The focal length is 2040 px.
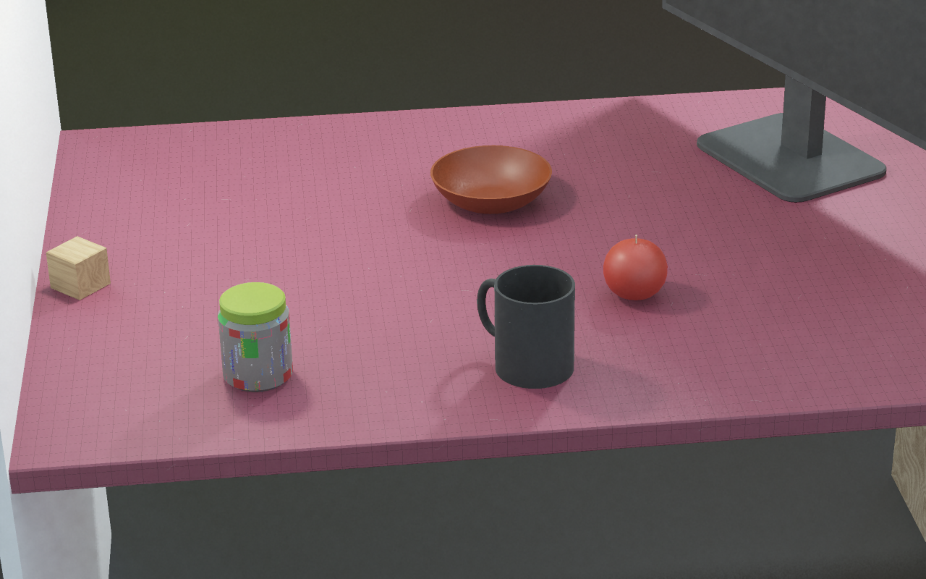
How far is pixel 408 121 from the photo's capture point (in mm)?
2835

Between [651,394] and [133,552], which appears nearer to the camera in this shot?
[651,394]

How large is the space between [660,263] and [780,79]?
2.40 m

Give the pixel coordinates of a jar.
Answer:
[255,337]

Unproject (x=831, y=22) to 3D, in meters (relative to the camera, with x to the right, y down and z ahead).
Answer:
(0.461, -0.334, 2.550)

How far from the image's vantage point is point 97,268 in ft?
7.93

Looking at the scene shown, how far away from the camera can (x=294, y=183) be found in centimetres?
267.1

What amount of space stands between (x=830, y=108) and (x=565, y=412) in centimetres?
87.2

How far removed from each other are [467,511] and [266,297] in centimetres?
109.2

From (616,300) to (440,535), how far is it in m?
0.88

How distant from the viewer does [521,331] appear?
7.187 ft

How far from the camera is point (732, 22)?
2734 mm

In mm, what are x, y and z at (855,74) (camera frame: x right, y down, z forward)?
(488, -268, 2536)

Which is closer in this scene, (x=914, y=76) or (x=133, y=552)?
(x=914, y=76)

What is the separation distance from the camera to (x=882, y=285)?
2.41m

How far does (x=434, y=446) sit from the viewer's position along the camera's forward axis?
214.3 cm

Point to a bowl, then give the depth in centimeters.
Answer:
(491, 178), 265.5 centimeters

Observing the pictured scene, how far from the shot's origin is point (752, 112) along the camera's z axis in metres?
2.84

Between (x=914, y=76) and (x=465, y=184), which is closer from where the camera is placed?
(x=914, y=76)
